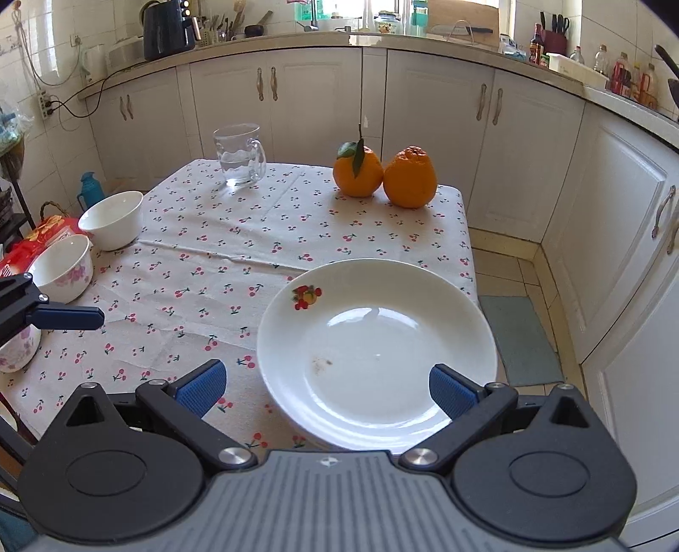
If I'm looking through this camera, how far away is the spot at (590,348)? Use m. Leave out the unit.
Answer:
0.68
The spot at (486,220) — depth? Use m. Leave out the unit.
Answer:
1.18
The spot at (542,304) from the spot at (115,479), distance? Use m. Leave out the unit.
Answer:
1.33
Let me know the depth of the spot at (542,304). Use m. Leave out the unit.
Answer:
1.04
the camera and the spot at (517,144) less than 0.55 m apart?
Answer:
Nope.
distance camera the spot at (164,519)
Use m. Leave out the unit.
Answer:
0.03
